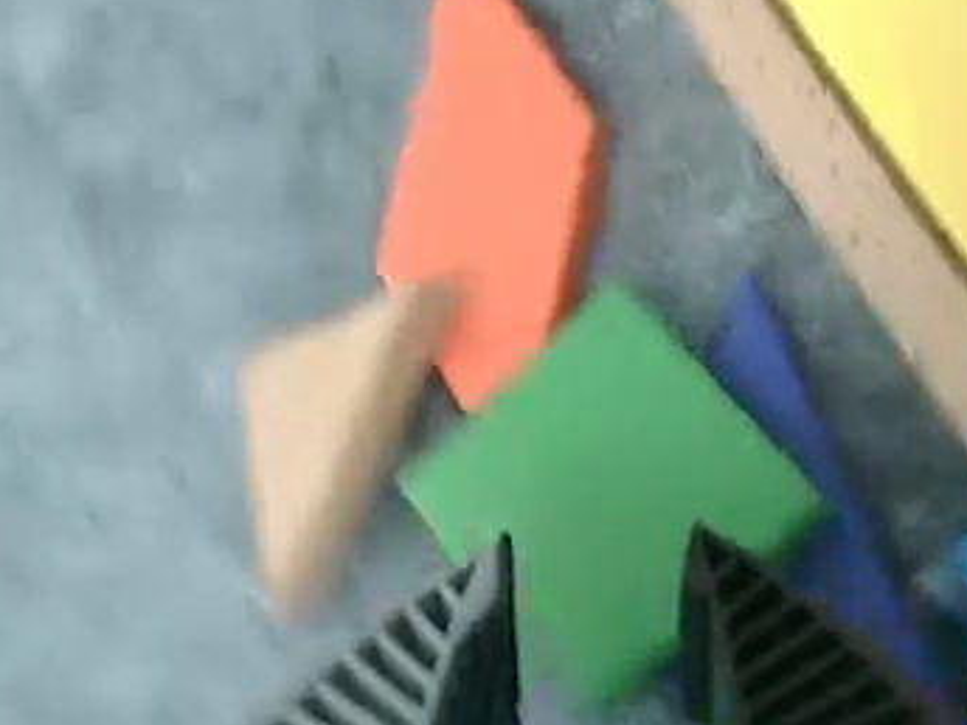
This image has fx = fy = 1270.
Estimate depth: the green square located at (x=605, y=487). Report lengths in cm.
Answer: about 13.8cm
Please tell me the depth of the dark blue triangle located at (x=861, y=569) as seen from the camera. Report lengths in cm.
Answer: about 14.0cm
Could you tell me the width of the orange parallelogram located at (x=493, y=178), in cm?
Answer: about 2.7cm
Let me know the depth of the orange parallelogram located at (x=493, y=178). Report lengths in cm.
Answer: about 15.8cm
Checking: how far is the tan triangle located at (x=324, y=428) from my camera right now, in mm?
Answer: about 158mm
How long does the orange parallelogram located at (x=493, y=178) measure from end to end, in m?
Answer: about 0.048m
